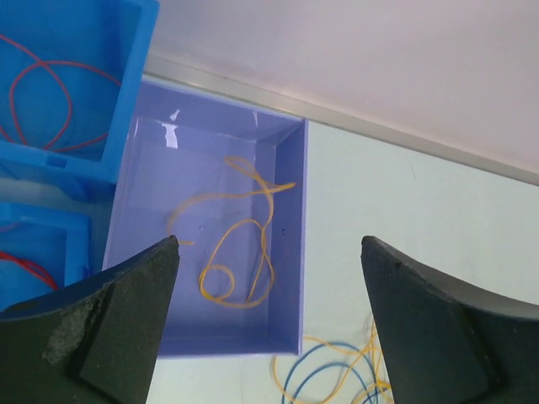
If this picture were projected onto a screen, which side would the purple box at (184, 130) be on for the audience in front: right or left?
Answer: left
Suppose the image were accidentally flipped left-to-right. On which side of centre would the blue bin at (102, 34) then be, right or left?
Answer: right
